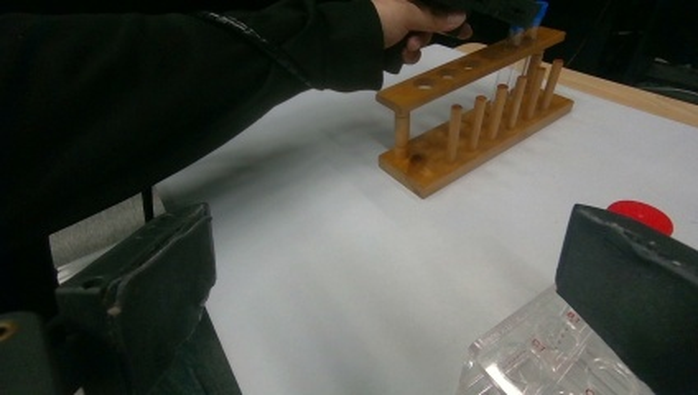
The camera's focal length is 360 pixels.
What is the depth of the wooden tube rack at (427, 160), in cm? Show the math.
Real size ≈ 10.3 cm
Edge pixels: (455, 59), (495, 155)
Size in the image = sqrt((495 - 455)^2 + (155 - 59)^2) = 104 px
Depth = focal length * real size / size in the image = 360 * 10.3 / 104 = 35.7 cm
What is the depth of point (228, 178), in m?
0.388
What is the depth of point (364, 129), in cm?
43.7
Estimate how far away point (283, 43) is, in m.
0.286
